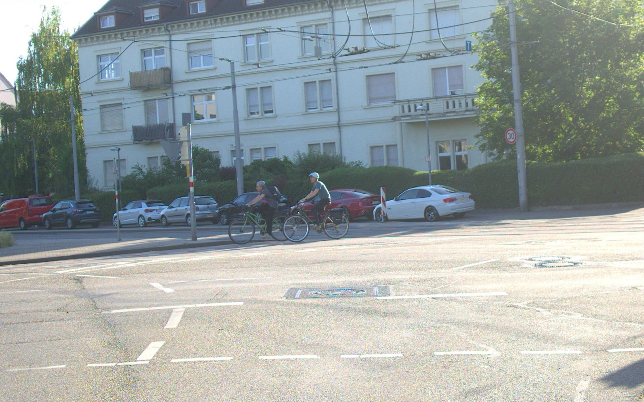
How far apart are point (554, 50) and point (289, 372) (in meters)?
40.6

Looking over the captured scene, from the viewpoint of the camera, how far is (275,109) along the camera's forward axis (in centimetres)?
7478

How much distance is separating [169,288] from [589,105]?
35.5 meters

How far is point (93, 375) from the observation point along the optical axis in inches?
353

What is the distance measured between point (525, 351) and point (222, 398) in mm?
2851

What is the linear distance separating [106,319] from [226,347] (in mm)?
3069

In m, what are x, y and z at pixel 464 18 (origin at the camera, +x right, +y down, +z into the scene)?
(8.50, -10.49, 67.84)

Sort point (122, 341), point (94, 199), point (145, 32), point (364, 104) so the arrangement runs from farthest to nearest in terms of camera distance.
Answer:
1. point (145, 32)
2. point (364, 104)
3. point (94, 199)
4. point (122, 341)

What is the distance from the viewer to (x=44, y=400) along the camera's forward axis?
8.10 metres

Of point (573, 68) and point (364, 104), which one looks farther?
point (364, 104)

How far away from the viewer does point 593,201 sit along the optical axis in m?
43.5

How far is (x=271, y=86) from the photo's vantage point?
7451 cm

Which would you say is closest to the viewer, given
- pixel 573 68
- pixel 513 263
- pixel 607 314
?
pixel 607 314

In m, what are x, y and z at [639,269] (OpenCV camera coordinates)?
(4.50, 1.01, 16.16)

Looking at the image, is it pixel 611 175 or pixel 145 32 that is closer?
pixel 611 175

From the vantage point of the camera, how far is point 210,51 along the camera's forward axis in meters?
77.1

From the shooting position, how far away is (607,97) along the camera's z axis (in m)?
49.4

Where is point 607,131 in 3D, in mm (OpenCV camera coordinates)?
(12215, -2766, 48754)

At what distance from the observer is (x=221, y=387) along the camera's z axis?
8305 mm

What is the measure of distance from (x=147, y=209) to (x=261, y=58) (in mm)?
18137

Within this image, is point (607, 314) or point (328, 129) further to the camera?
point (328, 129)

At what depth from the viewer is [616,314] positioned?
38.0 ft

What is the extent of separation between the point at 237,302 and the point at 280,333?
8.40 feet
